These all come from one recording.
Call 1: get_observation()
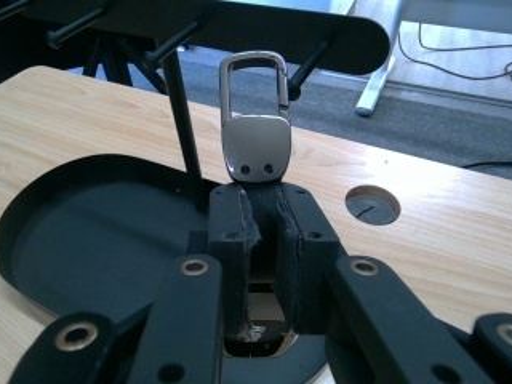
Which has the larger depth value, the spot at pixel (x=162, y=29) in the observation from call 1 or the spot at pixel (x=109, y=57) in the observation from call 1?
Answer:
The spot at pixel (x=109, y=57) in the observation from call 1, by depth.
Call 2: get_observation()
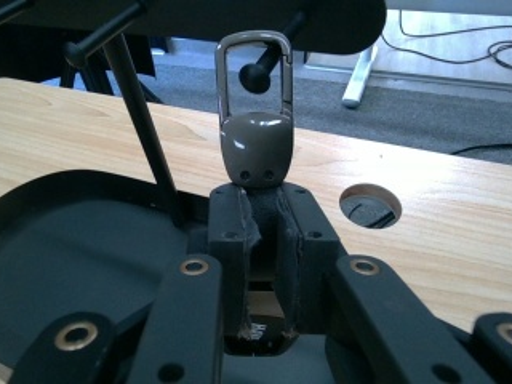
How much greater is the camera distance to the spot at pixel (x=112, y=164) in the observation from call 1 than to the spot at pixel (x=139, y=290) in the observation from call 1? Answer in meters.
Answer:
My estimate is 0.069 metres.
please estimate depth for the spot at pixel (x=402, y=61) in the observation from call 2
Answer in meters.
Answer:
Approximately 1.712 metres.
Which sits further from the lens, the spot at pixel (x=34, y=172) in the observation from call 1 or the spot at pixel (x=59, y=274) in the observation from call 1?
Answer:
The spot at pixel (x=34, y=172) in the observation from call 1 is further away.
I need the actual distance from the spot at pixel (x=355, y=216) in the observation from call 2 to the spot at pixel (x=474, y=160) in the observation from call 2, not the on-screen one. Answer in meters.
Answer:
About 0.126 metres.
